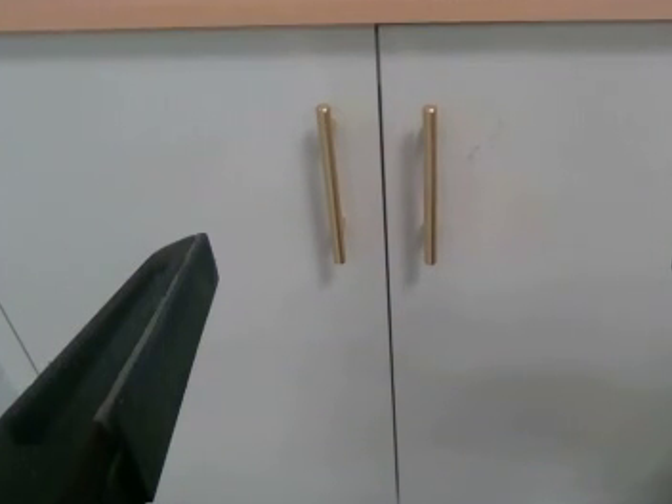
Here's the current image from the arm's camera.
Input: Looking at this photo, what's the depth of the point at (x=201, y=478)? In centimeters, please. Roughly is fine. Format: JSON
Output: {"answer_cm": 79}
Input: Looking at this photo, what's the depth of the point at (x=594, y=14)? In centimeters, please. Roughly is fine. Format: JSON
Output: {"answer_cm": 40}
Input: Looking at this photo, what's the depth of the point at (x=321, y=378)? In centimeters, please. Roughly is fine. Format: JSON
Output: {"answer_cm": 66}
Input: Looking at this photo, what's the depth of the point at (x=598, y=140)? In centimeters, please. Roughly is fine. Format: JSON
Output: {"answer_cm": 47}
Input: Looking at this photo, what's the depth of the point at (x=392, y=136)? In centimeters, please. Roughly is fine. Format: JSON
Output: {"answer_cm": 48}
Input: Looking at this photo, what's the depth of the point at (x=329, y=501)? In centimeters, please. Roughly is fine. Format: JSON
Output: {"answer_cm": 81}
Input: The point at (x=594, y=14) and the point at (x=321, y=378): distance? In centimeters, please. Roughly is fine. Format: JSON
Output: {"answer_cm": 43}
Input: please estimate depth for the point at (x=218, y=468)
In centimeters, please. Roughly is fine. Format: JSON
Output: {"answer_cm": 78}
